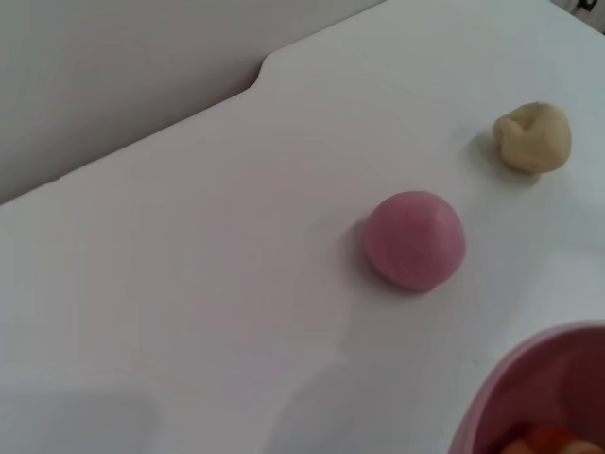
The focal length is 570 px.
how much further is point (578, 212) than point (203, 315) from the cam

0.127m.

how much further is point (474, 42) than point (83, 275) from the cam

0.256m.

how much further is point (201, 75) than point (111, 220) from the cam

0.090m.

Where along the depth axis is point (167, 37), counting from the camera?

0.388m.

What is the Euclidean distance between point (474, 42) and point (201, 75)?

0.294m.

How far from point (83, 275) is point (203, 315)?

0.071m.

